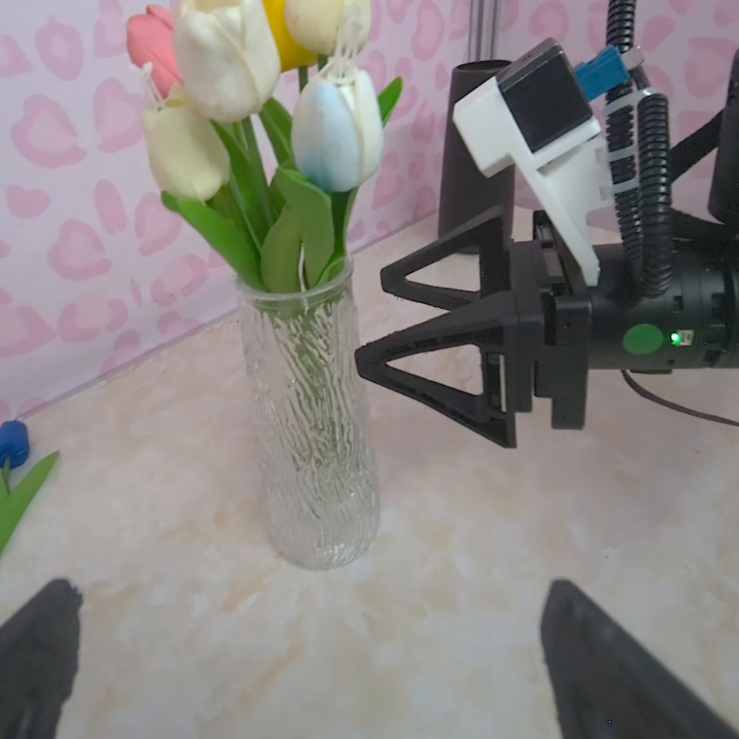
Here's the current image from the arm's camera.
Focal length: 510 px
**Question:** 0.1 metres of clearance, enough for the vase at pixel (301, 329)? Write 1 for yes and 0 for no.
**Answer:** 1

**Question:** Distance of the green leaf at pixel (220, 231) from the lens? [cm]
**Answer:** 23.8 centimetres

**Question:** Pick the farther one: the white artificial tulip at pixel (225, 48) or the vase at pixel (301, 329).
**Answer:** The vase

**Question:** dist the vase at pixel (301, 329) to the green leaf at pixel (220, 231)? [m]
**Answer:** 0.063 metres

